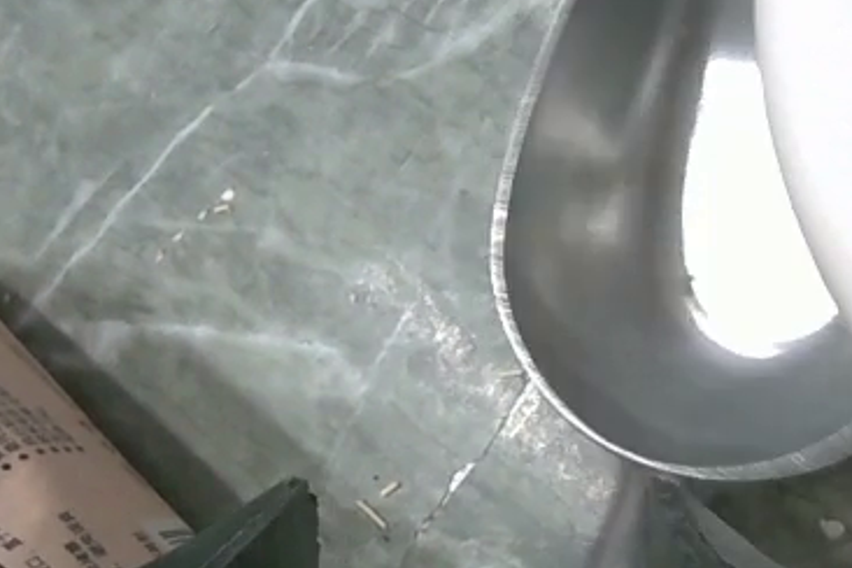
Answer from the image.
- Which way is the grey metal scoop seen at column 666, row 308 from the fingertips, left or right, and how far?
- About 3.5 cm to the right, I think.
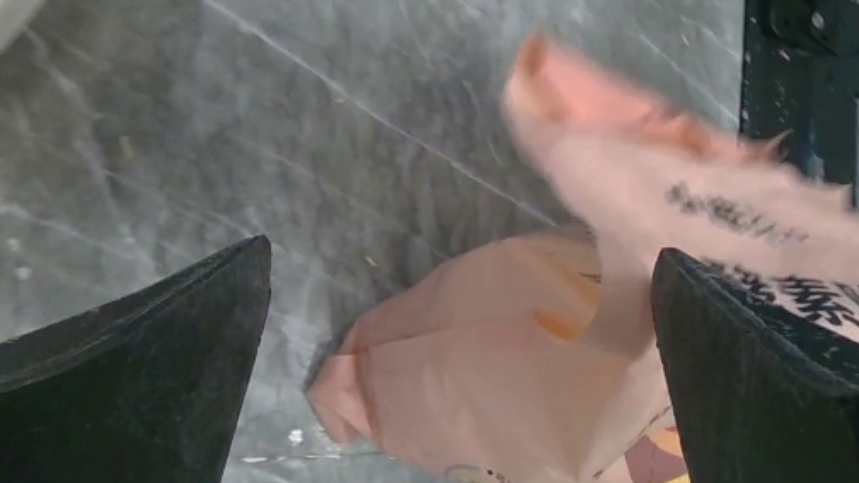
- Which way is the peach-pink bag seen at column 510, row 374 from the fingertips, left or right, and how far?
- About 1.3 cm to the right, I think.
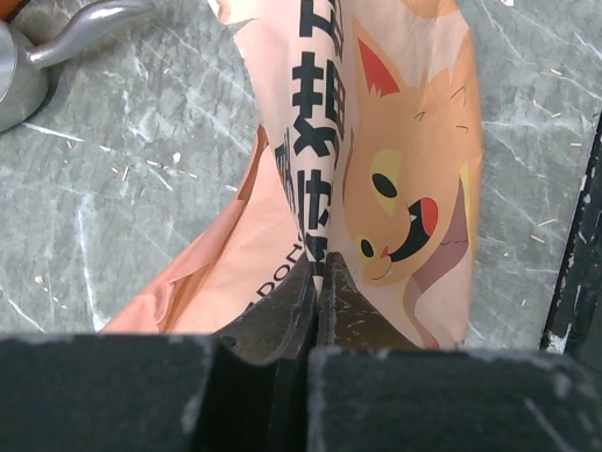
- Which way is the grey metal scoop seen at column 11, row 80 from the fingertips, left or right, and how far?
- About 21.8 cm to the left, I think.
